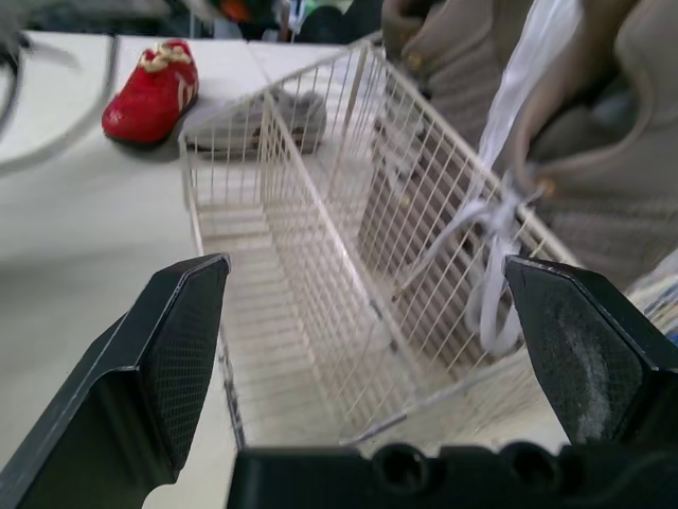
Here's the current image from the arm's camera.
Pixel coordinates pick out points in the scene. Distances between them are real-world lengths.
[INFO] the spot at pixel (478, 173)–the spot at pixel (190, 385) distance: 17.0 centimeters
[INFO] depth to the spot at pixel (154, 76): 44.9 centimeters
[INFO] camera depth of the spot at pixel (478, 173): 20.0 centimeters
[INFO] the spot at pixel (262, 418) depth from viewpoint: 26.2 centimeters
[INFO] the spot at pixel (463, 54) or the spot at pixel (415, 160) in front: The spot at pixel (463, 54)
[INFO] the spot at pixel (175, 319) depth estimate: 6.8 centimeters
